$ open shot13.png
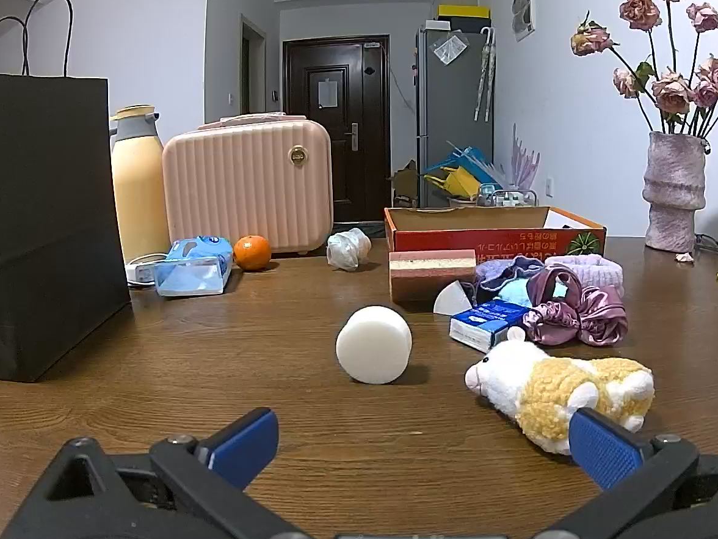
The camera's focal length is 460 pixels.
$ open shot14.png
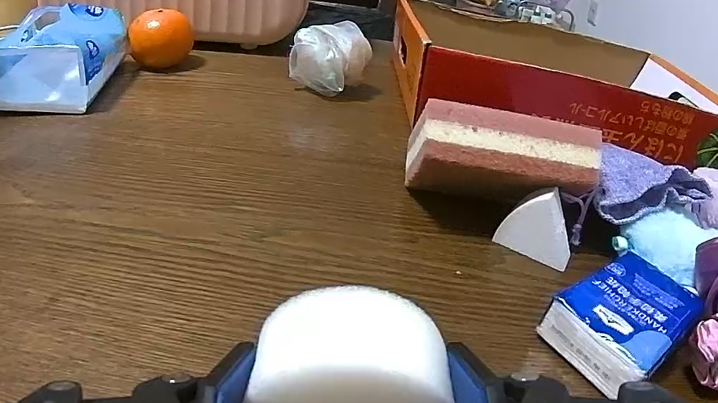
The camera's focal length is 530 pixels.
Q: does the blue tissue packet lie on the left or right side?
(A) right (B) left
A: A
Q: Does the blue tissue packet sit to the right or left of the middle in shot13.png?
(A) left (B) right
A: A
